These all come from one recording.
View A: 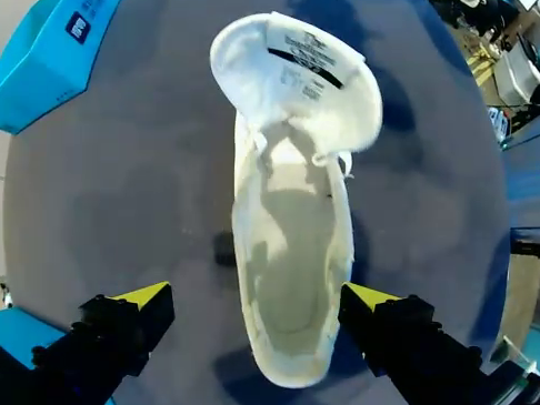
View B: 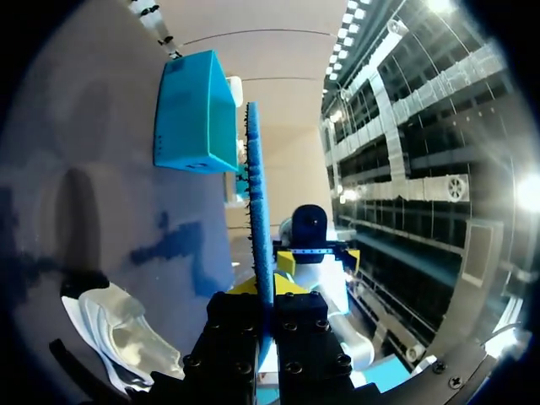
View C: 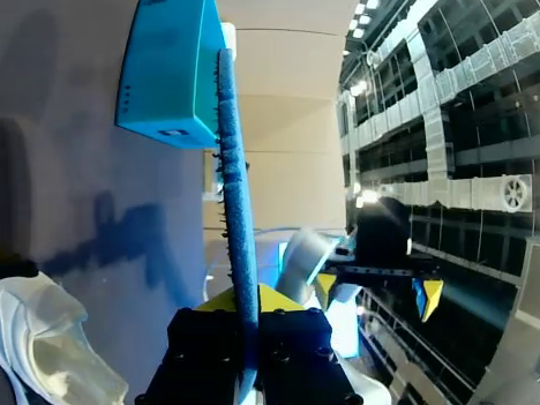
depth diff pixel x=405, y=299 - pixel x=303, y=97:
262.2 centimeters
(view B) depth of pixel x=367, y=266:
574.6 centimeters
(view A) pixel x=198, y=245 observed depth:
23.5 centimeters
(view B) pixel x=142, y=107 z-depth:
26.6 centimeters
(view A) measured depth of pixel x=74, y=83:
24.1 centimeters
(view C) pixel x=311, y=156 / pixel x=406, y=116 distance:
394.1 centimeters
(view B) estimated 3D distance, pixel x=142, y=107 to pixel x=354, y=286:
790.2 centimeters
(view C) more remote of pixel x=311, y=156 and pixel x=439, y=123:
pixel x=439, y=123
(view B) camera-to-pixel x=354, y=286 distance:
624.6 centimeters
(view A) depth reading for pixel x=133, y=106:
25.6 centimeters
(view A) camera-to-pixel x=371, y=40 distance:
24.5 centimeters
